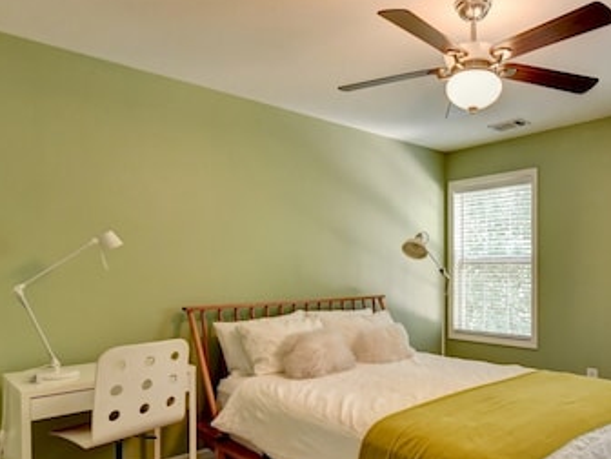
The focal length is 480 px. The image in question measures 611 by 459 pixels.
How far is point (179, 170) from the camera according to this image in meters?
3.54

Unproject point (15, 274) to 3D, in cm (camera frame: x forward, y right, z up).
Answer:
(294, -158, -26)

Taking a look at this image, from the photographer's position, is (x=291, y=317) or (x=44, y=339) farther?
(x=291, y=317)

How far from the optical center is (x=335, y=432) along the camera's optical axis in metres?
2.21

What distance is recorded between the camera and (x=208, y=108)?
369 centimetres

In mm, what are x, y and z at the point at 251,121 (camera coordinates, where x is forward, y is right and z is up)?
(3884, -378, 821)

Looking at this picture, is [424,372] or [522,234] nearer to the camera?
[424,372]

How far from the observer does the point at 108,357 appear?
2330 mm

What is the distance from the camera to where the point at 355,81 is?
335cm

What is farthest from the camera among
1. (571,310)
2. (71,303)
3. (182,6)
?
(571,310)

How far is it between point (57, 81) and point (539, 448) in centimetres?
323

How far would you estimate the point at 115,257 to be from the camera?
3.26 m

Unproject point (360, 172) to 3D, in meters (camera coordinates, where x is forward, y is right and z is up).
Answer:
(4.49, 0.54, 0.52)

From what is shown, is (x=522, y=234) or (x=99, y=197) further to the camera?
(x=522, y=234)

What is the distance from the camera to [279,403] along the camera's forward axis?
2599 mm

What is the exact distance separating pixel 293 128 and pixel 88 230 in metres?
1.76

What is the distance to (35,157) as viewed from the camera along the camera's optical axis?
3048mm

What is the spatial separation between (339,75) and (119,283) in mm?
1955

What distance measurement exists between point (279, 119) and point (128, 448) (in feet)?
8.54

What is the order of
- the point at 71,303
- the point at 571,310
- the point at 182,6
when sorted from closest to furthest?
the point at 182,6 < the point at 71,303 < the point at 571,310

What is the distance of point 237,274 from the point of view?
375 centimetres

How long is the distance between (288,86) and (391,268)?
2.04 meters

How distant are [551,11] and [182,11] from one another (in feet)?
6.09
